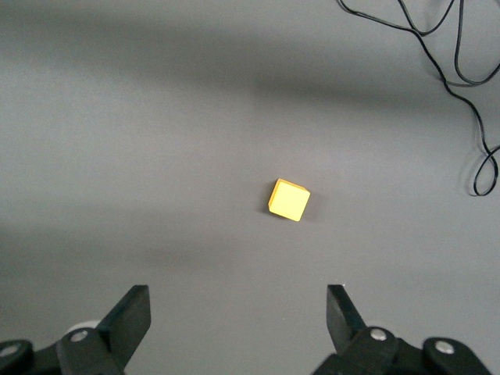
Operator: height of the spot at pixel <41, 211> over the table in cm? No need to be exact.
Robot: 0
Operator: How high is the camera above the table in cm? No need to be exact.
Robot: 51
